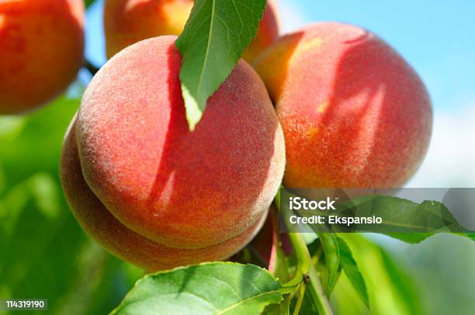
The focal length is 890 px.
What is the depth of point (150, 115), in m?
0.285
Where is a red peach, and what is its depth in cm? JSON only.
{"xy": [345, 108], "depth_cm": 32.5}
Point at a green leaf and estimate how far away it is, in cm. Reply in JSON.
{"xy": [390, 215], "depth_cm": 33.2}
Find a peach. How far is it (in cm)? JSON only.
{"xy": [170, 161], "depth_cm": 28.4}
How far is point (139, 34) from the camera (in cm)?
36.6
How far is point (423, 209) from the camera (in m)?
0.328
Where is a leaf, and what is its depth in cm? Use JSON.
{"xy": [352, 271], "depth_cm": 33.9}
